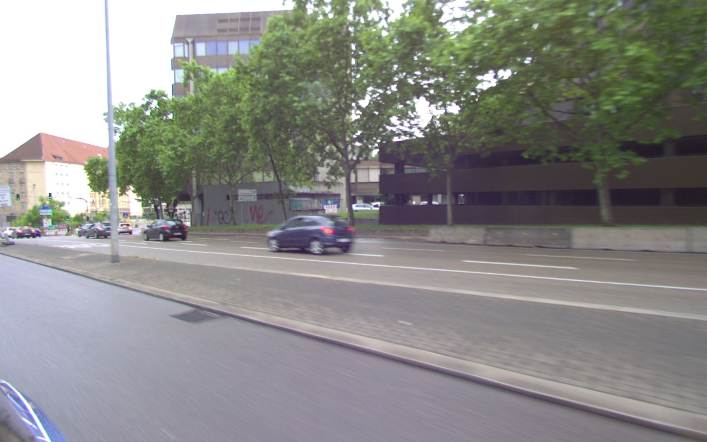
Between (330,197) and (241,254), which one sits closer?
(241,254)

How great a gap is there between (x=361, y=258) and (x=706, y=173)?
1931 centimetres

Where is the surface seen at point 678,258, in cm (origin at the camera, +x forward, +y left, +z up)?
(1154, -929, -105)

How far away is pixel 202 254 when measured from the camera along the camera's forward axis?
15.6 meters

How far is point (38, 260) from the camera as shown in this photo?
14.9 metres

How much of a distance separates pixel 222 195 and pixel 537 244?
41525 millimetres

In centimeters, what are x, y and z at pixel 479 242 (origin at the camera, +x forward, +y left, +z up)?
(1816, -572, -93)

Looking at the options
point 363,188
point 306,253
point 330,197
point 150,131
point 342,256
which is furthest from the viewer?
point 363,188

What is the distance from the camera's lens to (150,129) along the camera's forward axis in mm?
35642

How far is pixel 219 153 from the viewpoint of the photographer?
3212 cm

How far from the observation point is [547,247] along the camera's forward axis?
1586 cm

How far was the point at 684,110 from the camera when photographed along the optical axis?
68.5ft

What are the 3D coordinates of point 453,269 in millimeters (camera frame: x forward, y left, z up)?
(10035, -2514, -1174)

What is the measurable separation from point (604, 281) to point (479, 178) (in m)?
21.3

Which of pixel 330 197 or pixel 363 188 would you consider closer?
pixel 330 197

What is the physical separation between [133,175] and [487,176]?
119 ft

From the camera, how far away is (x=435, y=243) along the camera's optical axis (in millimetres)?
20053

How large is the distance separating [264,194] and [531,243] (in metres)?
33.0

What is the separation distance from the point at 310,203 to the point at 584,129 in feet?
95.5

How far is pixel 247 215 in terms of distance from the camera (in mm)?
46661

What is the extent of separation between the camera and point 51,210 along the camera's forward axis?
257ft

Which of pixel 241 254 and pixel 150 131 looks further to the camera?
pixel 150 131

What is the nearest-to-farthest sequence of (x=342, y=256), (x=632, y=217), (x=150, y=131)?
(x=342, y=256)
(x=632, y=217)
(x=150, y=131)
